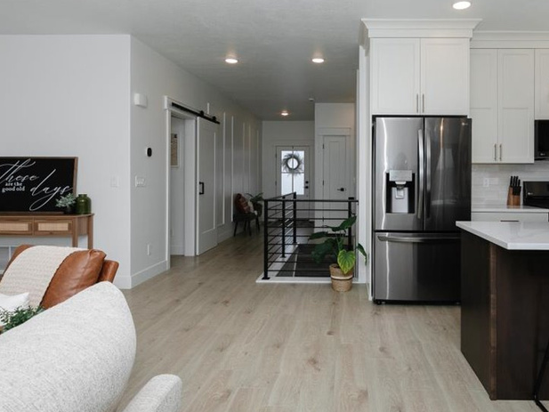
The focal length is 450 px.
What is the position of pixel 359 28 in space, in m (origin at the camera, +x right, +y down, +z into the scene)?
(0.85, -1.78, 4.44)

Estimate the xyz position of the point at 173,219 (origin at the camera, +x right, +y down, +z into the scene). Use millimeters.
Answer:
(-1467, 194, 6980)

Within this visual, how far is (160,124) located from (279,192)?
640 cm

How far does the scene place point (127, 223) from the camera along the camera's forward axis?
16.1 feet

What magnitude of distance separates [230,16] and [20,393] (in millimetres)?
4049

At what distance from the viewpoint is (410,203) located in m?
4.13

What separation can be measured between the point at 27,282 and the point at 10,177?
307 cm

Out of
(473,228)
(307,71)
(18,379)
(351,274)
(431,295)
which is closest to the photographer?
(18,379)

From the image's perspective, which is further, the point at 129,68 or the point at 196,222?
the point at 196,222

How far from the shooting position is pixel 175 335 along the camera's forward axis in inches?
138

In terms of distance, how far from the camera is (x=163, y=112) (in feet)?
18.8

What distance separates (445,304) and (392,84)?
7.08ft

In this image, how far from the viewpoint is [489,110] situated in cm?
457

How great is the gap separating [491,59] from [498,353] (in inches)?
134

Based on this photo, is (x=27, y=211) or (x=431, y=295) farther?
(x=27, y=211)

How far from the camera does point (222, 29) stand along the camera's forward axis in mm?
4601

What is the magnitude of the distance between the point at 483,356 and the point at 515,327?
277 mm

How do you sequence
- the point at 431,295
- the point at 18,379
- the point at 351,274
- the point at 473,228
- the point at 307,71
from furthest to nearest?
the point at 307,71
the point at 351,274
the point at 431,295
the point at 473,228
the point at 18,379

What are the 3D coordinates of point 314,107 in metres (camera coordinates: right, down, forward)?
(0.85, -2.05, 9.35)

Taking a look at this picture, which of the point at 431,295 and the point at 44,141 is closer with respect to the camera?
the point at 431,295

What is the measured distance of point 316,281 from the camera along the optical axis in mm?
5148

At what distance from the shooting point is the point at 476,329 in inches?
103

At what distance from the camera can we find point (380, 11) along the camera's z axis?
396 centimetres
